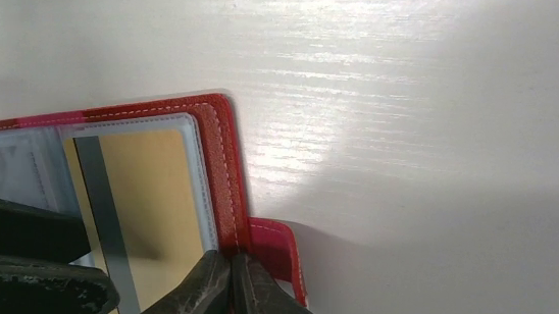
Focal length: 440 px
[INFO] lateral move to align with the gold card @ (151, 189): 2.9 cm left
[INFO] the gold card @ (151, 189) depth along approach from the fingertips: 2.6 cm
